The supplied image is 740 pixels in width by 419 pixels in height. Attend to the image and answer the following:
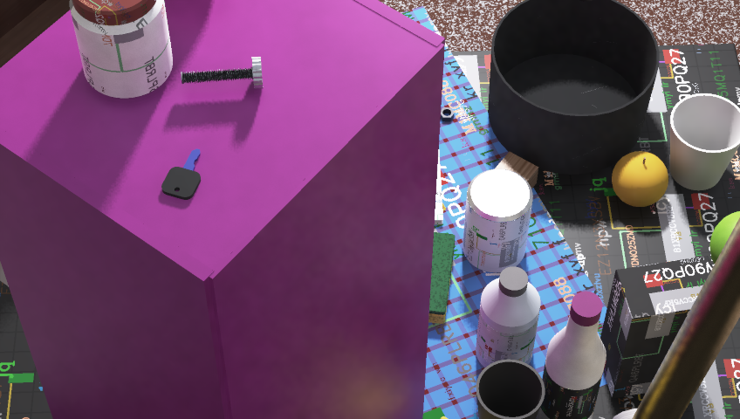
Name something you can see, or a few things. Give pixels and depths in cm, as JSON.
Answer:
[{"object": "key", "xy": [182, 179], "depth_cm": 115.9}, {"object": "pot", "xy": [571, 78], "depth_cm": 201.3}]

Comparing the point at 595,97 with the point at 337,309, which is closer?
the point at 337,309

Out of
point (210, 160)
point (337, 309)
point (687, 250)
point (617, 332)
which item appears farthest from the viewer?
point (687, 250)

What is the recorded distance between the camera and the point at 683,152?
6.090 ft

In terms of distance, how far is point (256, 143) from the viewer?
118.3 cm

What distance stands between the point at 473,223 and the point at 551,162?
0.595 feet

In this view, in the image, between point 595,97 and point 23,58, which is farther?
point 595,97

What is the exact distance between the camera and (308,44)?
48.84 inches

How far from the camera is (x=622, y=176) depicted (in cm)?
186.3

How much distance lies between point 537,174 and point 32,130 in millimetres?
845

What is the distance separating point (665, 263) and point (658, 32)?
174.3 cm

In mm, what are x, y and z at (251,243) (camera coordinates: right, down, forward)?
(-85, 25, 1136)

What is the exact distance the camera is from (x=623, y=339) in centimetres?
165.9

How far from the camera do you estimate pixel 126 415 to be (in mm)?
1431

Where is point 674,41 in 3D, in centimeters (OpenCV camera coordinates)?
(63.3, -34.9, 330.3)

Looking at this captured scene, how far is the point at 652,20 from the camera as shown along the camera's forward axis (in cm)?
333.7

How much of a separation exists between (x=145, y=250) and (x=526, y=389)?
65.1cm

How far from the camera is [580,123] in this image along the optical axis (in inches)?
72.62
